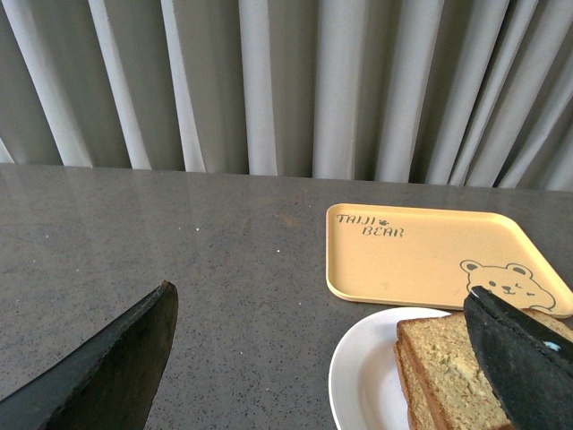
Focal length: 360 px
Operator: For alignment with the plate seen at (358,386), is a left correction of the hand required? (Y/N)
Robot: N.
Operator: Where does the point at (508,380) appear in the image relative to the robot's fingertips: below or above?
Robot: Below.
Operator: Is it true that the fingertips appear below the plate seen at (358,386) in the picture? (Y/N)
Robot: N.
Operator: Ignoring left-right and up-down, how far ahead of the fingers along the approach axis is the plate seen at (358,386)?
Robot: 13.1 centimeters.
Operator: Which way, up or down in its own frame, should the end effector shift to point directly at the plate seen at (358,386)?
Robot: Down.
